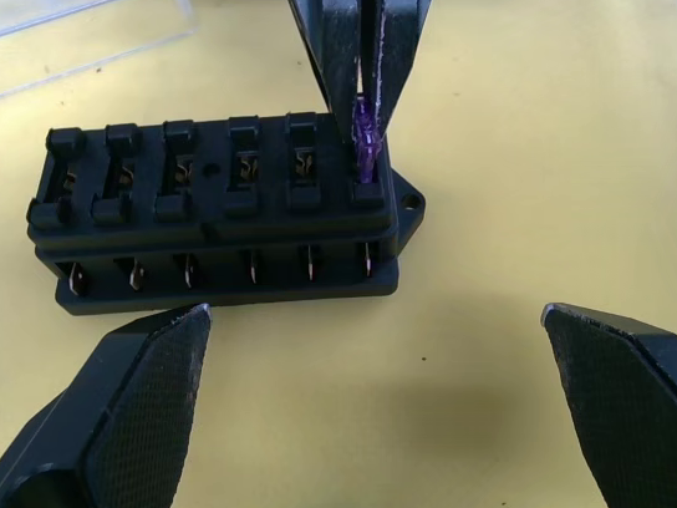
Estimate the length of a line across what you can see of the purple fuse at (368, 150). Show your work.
True span ≈ 1.7 cm
Endpoints: (368, 103), (368, 182)
Span in pixels = 182 - 103 = 79 px
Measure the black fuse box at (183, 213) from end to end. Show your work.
True span ≈ 9.8 cm
Endpoints: (29, 224), (421, 198)
Span in pixels = √((421 - 29)² + (224 - 198)²) = 393 px
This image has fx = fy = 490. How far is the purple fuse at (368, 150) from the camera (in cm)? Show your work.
Depth = focal length × true span / span in pixels = 490 × 1.7 / 79 = 10.5 cm
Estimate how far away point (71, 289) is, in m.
0.123
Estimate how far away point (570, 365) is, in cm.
9.3
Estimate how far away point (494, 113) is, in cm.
15.4
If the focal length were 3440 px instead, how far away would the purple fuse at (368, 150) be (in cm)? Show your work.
Depth = focal length × true span / span in pixels = 3440 × 1.7 / 79 = 74.0 cm
